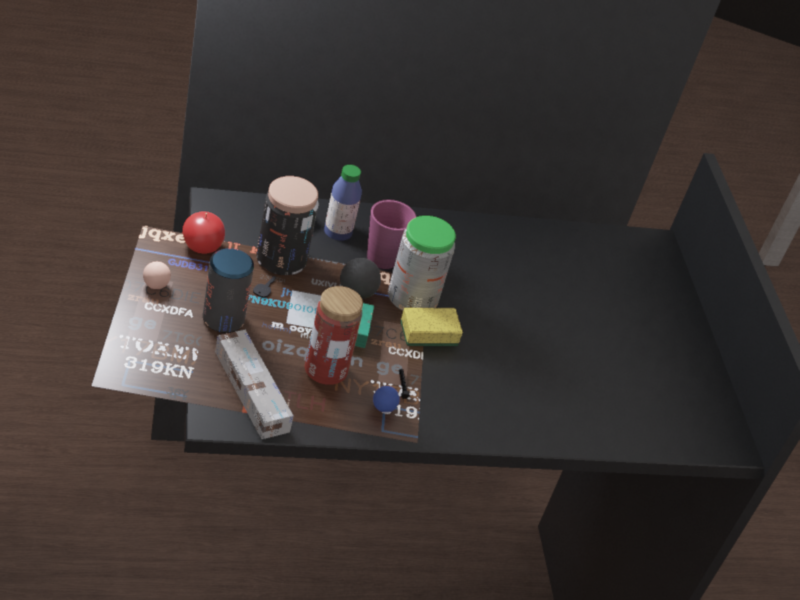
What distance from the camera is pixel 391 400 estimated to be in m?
1.926

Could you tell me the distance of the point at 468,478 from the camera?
10.248 ft

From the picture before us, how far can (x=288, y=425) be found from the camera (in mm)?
1872

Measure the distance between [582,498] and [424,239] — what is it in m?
0.982

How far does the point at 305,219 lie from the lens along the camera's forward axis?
2047 mm

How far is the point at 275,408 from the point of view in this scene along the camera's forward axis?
1864mm

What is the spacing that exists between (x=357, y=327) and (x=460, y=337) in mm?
233

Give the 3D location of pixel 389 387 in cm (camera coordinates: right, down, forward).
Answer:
(-1.6, 13.0, 193.7)

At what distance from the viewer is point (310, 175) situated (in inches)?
99.47

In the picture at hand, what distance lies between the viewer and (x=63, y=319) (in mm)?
3236

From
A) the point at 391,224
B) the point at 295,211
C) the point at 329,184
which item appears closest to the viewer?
the point at 295,211

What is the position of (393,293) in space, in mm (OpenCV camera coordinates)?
(-11, -11, 2111)

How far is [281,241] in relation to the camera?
206.9cm

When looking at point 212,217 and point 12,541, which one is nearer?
point 212,217

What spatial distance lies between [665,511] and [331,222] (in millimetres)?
808

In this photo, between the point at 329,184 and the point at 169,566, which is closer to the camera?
the point at 329,184

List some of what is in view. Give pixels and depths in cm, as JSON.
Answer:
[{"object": "jar", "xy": [334, 335], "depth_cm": 189.1}]

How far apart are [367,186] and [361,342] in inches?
23.67
